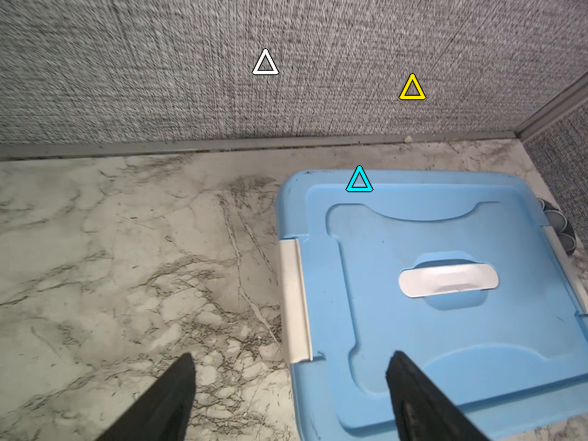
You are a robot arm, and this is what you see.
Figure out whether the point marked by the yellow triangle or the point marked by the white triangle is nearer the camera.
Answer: point marked by the white triangle
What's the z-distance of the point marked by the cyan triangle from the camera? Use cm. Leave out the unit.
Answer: 26.3
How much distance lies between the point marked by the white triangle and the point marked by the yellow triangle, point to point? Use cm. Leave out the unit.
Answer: 29.8
